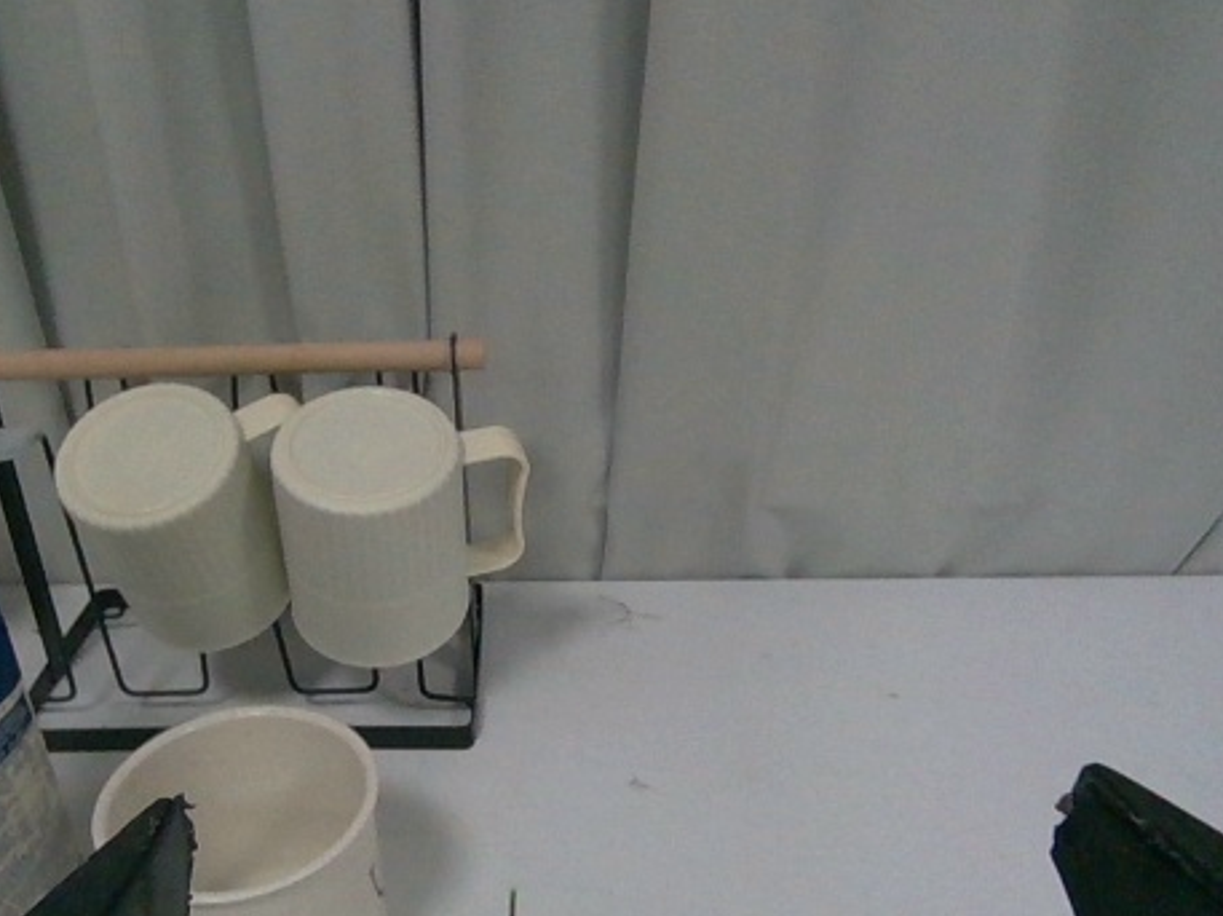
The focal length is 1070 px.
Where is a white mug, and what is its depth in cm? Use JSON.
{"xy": [164, 496], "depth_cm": 41.3}
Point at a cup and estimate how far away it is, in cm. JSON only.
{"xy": [276, 780], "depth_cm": 40.5}
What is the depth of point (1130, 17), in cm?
44.5
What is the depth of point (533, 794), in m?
0.48
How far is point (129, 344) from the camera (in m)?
0.56
